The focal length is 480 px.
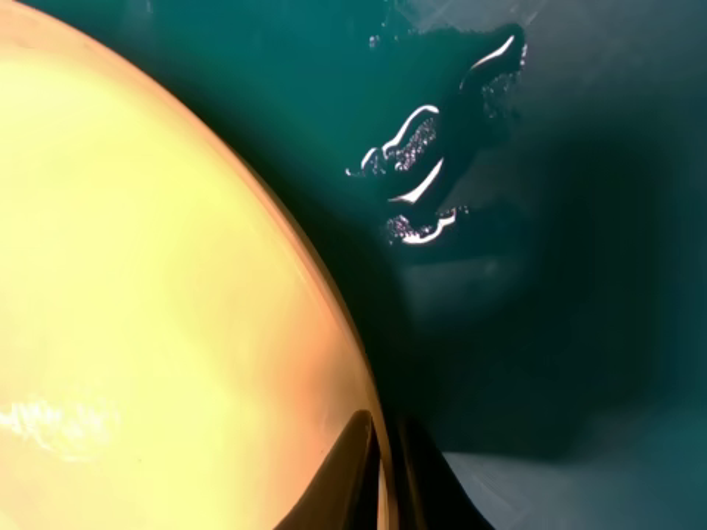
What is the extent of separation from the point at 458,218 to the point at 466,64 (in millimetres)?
27

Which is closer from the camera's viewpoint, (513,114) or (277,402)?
(513,114)

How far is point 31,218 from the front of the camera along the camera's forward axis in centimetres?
11.6

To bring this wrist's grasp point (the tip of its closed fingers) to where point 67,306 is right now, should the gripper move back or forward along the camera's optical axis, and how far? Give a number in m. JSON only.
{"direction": "forward", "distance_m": 0.024}

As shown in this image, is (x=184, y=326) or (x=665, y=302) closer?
(x=665, y=302)

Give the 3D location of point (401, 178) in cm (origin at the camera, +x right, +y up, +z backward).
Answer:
(0.9, 1.6, -8.8)

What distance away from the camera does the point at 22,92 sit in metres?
0.11

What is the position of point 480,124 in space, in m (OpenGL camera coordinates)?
(0.022, 0.025, -0.082)

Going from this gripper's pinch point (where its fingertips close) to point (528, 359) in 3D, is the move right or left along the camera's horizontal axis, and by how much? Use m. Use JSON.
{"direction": "right", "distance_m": 0.027}

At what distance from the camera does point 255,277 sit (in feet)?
0.33

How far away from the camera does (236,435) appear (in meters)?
0.11

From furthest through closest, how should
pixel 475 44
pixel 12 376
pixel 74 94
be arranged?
pixel 12 376
pixel 74 94
pixel 475 44

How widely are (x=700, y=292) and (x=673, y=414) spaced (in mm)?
23

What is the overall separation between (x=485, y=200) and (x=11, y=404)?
0.439ft

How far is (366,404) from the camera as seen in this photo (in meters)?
0.10

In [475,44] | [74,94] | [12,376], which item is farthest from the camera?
[12,376]

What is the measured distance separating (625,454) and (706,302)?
3.2cm

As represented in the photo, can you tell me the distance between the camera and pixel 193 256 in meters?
0.10

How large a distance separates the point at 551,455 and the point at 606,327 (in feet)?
0.09

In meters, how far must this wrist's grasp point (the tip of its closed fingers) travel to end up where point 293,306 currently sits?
0.03

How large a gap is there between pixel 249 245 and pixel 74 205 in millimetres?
44

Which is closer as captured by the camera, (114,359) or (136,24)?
(136,24)

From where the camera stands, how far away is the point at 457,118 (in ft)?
0.27

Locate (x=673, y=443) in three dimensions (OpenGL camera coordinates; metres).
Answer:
(0.059, -0.033, -0.084)

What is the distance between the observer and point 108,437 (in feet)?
0.41

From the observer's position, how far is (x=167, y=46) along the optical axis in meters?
0.10

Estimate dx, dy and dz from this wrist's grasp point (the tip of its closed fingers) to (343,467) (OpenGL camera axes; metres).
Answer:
(-0.007, 0.005, 0.025)
